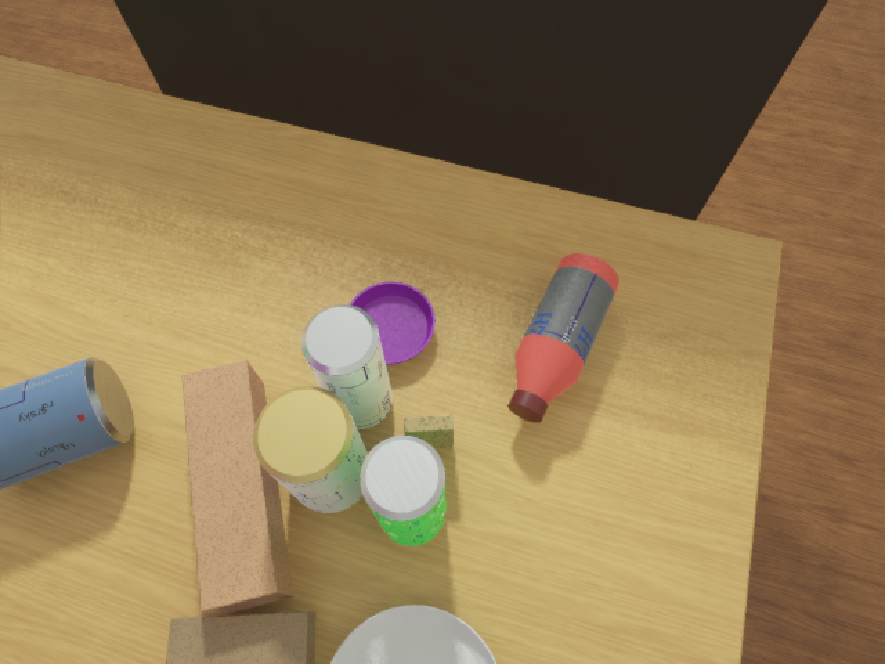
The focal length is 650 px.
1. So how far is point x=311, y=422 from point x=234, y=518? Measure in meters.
about 0.105 m
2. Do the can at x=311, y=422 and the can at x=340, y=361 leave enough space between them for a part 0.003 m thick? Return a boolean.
true
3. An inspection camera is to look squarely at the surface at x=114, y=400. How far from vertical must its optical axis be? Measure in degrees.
about 90°
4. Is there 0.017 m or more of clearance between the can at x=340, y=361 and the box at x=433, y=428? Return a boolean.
true
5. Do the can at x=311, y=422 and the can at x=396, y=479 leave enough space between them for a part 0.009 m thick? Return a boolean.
true
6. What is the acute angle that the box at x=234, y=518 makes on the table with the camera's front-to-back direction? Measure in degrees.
about 13°
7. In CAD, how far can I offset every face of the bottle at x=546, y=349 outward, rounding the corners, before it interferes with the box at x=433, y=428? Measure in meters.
about 0.048 m
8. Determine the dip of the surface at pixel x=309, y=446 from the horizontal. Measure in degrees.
about 0°
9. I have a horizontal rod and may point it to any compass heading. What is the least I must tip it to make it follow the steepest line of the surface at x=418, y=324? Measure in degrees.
about 1°
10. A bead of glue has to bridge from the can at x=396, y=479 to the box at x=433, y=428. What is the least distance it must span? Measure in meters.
about 0.024 m
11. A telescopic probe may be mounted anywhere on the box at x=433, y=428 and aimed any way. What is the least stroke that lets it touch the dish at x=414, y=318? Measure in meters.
about 0.061 m
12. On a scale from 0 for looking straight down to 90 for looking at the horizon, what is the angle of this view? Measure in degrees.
about 25°
